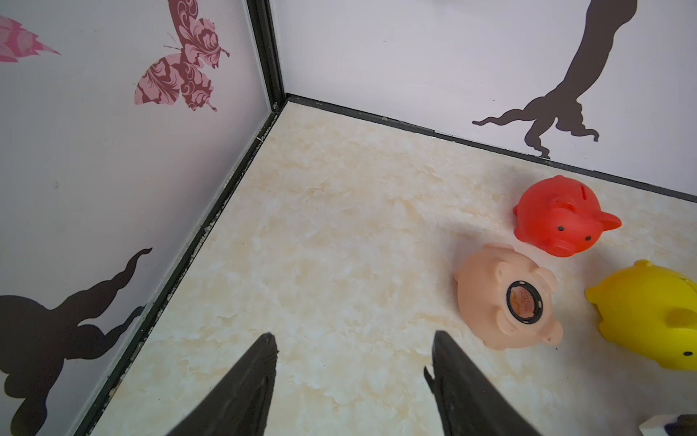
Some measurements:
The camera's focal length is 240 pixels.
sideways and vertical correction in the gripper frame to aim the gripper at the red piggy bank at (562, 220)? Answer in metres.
0.305 m to the right; 0.084 m down.
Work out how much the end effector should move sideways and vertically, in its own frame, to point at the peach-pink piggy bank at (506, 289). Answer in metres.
0.181 m to the right; 0.118 m down.
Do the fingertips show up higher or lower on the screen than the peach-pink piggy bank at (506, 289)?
Lower.
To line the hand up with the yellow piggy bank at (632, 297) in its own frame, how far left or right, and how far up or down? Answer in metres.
0.373 m to the right; 0.156 m down.
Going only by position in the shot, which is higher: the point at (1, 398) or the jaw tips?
The jaw tips.
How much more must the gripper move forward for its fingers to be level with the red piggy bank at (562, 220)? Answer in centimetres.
24.3 cm.
